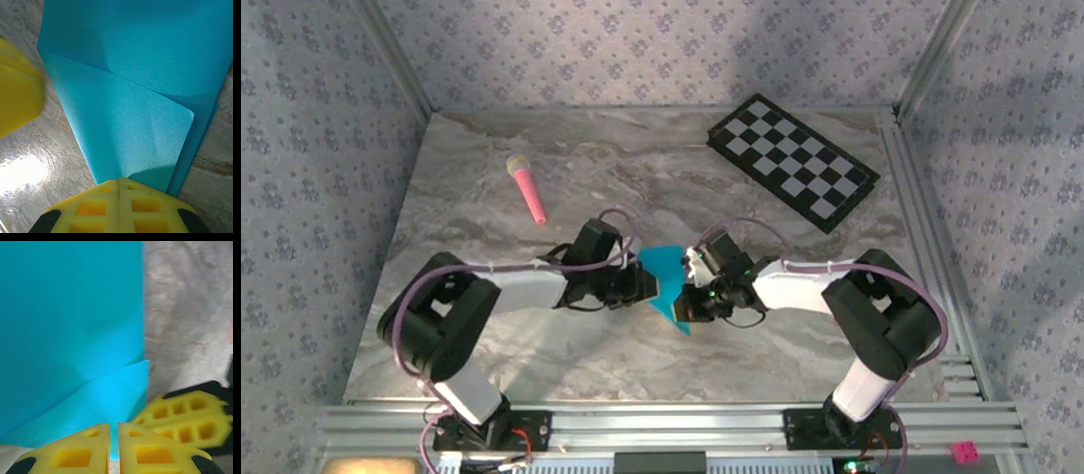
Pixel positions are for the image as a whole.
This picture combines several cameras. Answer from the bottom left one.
Test item: indicate whether the paper located at 40,302 is located left or right of the gripper.
(A) right
(B) left
=> B
Going by the picture from the wrist, should the gripper shift up or shift down to point at the paper located at 40,302?
(A) down
(B) up
=> B
How far should the end effector advance along its axis to be level with the paper located at 40,302 in inches?
=> 0.7 inches
